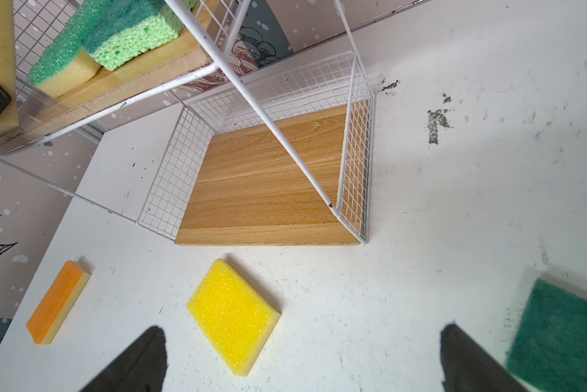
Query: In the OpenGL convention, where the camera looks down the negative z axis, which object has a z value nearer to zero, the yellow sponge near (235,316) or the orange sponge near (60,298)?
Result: The yellow sponge
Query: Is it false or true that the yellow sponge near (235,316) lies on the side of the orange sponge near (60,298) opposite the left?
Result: True
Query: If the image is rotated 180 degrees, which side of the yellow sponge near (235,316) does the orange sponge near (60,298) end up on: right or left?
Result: Right
